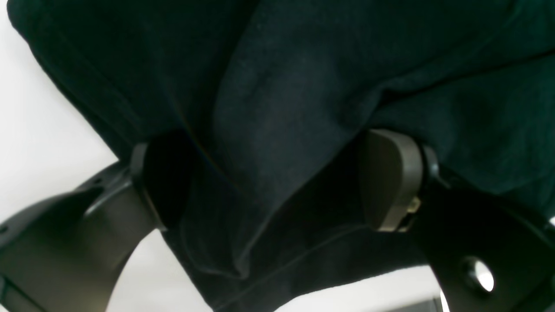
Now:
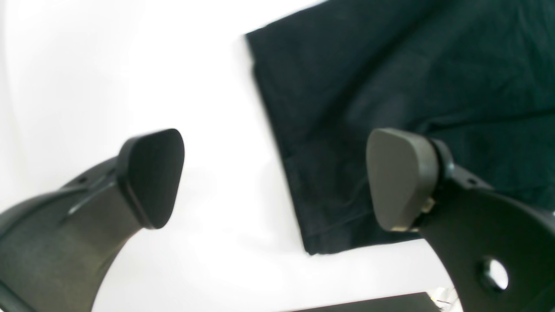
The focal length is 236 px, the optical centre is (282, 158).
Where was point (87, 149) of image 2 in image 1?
out of view
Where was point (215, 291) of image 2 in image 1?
out of view
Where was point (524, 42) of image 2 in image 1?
out of view
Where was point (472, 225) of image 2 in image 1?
on the gripper
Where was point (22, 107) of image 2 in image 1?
out of view
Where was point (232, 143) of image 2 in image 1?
[38, 127]
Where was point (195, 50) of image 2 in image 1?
out of view
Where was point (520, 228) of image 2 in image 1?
on the gripper
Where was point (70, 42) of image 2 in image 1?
out of view
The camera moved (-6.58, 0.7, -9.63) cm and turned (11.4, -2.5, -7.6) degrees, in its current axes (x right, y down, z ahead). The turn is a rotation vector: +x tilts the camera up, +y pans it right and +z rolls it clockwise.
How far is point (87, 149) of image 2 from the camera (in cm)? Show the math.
Same point in image 1: out of view, so can't triangulate
Depth ≈ 23.6 cm
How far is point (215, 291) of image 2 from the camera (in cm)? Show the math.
Same point in image 1: out of view, so can't triangulate
Depth ≈ 23.7 cm
